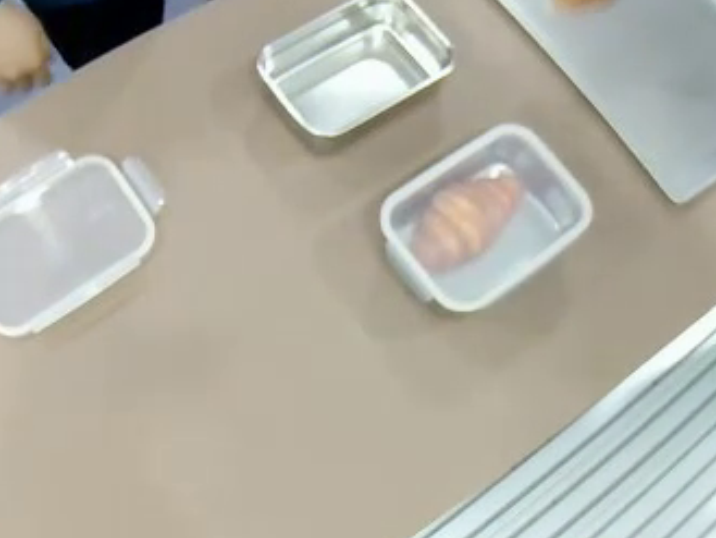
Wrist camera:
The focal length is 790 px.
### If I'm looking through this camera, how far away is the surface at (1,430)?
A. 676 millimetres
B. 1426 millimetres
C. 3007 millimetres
A. 676 millimetres

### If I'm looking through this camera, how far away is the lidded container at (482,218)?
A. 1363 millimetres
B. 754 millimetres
B. 754 millimetres

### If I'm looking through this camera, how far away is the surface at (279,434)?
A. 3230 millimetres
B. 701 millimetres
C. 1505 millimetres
B. 701 millimetres

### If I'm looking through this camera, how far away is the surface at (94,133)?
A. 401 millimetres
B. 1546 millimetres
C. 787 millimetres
C. 787 millimetres

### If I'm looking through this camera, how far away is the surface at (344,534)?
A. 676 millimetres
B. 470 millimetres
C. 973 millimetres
A. 676 millimetres

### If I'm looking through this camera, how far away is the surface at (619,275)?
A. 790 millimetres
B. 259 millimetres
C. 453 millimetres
A. 790 millimetres

